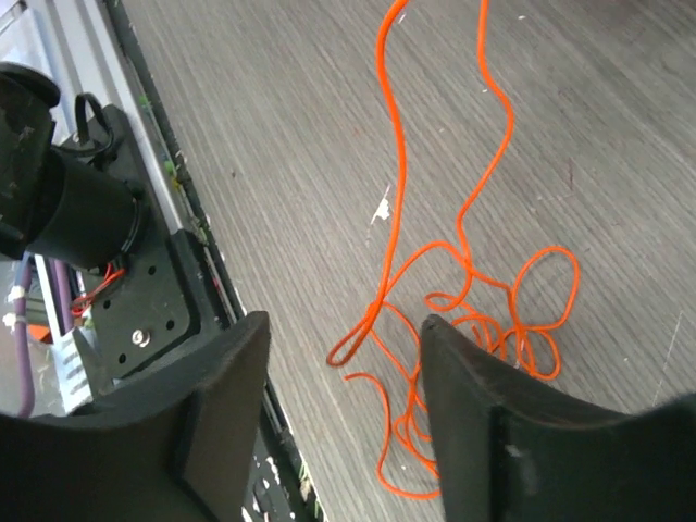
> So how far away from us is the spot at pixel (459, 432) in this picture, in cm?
Approx. 8.3 centimeters.
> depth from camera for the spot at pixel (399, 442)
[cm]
Approx. 22.2 centimeters.
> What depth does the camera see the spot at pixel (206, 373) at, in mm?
Approx. 93 millimeters.
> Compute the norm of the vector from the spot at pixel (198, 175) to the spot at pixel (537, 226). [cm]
Approx. 21.6 centimeters.
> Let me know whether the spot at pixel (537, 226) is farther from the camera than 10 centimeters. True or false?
True.
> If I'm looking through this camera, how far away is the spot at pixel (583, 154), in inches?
Approx. 8.8 inches.
